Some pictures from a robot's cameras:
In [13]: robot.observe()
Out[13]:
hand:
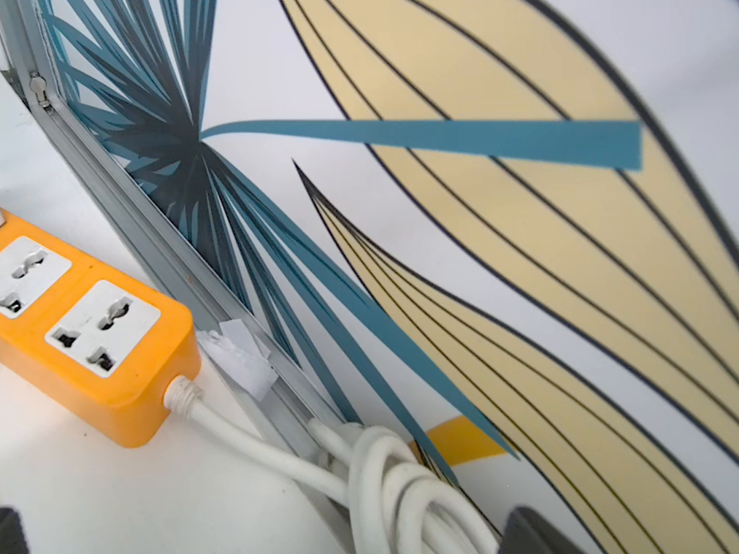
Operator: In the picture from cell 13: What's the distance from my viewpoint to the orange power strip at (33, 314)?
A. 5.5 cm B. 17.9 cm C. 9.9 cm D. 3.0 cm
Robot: B.
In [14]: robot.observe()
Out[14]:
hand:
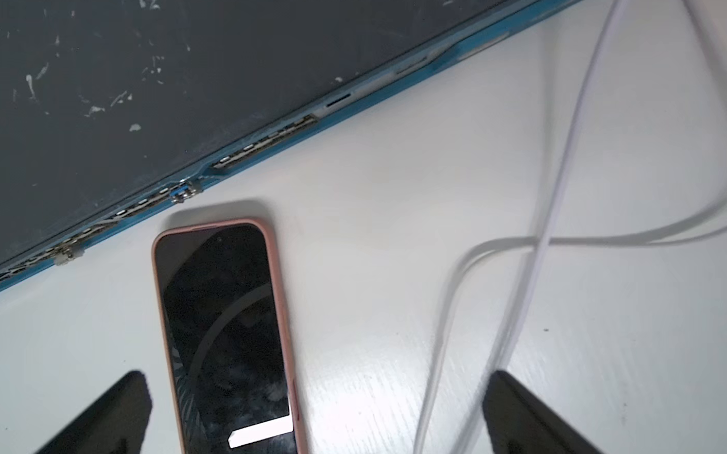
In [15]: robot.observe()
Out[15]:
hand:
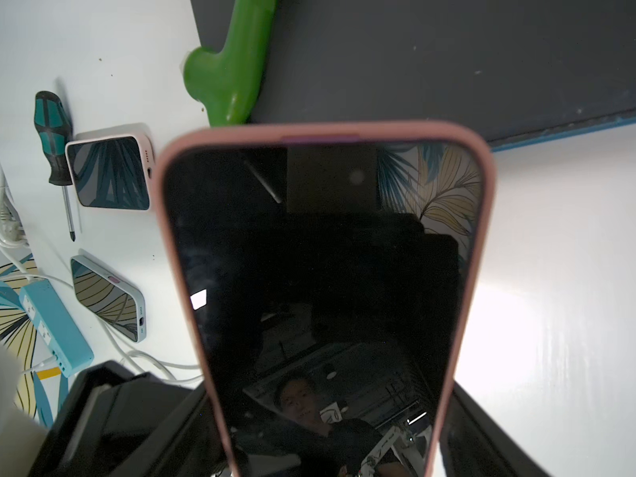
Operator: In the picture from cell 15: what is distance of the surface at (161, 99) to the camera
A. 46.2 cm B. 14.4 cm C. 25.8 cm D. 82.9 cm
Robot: C.
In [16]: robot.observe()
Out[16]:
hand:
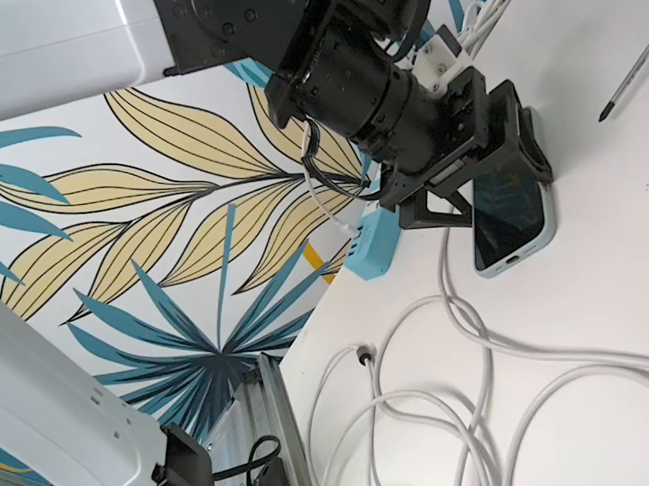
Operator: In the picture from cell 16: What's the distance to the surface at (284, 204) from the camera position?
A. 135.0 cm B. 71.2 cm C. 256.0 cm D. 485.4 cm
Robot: B.
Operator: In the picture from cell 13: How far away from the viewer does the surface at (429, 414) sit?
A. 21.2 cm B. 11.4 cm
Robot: A.
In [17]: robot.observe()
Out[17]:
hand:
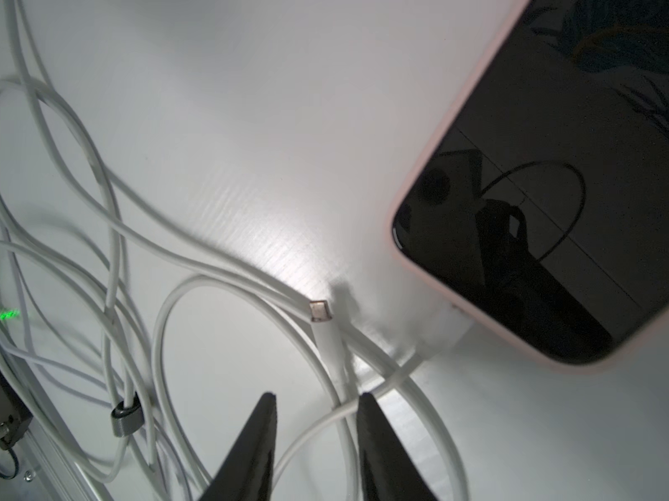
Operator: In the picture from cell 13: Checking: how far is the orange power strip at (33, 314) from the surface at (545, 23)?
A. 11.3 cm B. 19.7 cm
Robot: B.
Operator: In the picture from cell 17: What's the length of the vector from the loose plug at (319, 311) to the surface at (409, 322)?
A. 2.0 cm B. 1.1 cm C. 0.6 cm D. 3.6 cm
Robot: D.
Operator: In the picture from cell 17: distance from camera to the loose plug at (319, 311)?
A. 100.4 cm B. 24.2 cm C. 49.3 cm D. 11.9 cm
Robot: D.
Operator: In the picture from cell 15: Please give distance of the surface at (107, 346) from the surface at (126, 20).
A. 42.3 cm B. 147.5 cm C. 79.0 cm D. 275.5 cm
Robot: A.
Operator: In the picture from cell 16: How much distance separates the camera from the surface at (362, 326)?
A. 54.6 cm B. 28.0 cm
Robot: A.
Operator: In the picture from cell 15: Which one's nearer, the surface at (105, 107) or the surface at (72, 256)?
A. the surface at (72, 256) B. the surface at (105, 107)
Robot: B.
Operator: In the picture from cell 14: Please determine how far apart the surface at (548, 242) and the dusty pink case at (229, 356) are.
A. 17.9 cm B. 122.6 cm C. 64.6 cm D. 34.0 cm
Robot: A.
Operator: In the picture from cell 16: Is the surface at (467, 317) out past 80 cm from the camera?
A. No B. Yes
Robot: A.
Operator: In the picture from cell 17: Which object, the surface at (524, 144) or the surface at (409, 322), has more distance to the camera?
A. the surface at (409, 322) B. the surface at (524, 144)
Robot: A.
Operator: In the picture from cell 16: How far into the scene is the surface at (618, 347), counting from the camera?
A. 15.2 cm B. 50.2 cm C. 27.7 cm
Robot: C.
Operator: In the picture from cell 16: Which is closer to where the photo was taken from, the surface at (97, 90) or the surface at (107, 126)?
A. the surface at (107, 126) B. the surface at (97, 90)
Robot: B.
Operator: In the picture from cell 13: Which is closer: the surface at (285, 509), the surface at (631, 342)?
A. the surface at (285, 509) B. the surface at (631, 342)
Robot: B.
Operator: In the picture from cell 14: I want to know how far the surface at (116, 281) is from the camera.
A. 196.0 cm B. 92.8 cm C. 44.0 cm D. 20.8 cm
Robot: D.
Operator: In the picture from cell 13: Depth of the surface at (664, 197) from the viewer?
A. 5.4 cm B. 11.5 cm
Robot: B.
